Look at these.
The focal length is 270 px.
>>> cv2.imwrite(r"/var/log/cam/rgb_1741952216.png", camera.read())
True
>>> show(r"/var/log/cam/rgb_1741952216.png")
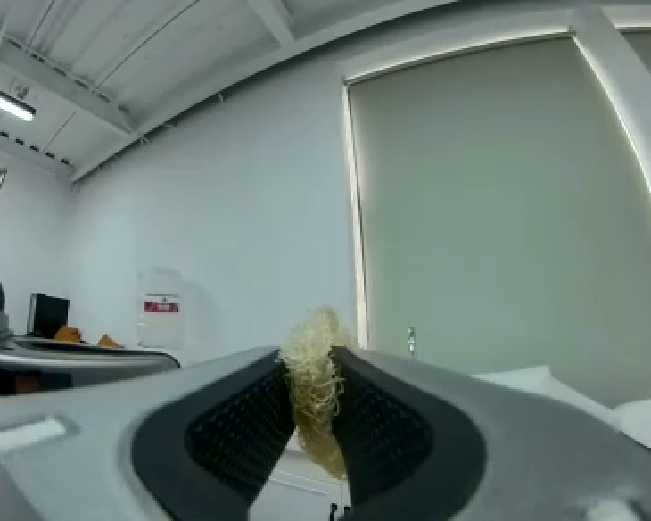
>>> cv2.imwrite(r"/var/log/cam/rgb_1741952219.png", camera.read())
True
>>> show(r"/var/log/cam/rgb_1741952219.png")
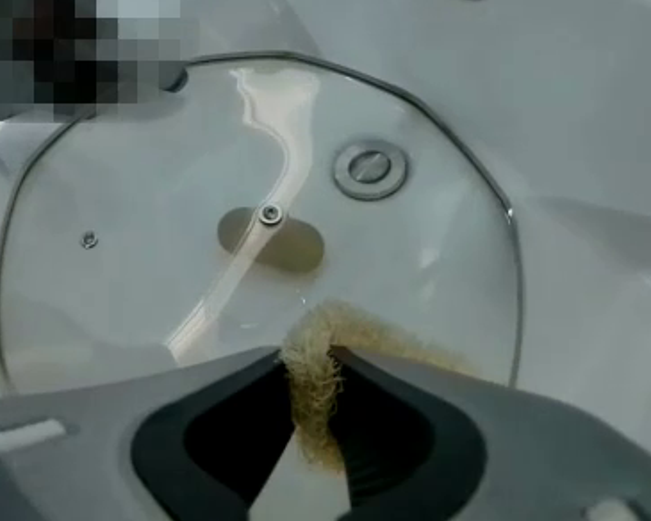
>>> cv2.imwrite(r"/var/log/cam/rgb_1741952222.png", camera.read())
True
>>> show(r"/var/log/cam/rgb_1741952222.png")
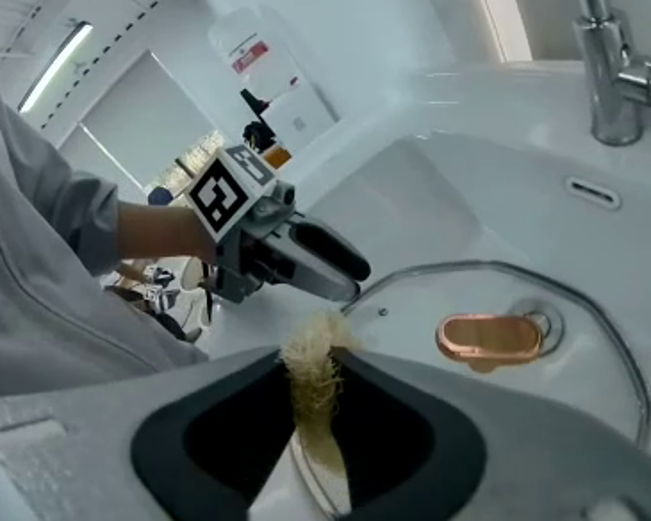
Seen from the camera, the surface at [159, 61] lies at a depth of 2.8 metres.
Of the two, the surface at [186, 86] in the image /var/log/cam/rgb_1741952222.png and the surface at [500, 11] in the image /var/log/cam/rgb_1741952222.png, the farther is the surface at [186, 86] in the image /var/log/cam/rgb_1741952222.png.
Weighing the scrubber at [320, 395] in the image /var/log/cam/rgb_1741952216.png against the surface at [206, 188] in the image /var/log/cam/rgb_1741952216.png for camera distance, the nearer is the scrubber at [320, 395] in the image /var/log/cam/rgb_1741952216.png.
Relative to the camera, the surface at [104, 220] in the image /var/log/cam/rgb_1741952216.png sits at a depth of 2.4 metres.
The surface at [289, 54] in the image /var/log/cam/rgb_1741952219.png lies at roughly 0.3 metres from the camera.
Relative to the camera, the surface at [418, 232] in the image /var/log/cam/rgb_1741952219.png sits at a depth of 0.2 metres.
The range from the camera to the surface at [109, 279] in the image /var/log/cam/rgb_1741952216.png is 2.1 metres.
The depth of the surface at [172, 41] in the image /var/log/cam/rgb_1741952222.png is 2.7 metres.
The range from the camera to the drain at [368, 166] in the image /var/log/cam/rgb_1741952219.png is 0.2 metres.
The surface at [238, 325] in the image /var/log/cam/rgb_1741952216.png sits 1.4 metres from the camera.
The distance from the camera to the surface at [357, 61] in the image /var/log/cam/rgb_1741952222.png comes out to 0.6 metres.
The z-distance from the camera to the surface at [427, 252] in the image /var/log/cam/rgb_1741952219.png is 0.2 metres.
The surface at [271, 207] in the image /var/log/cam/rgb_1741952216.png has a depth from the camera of 1.5 metres.
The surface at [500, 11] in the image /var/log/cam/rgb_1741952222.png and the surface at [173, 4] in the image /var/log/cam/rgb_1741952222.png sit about 4.4 metres from each other.
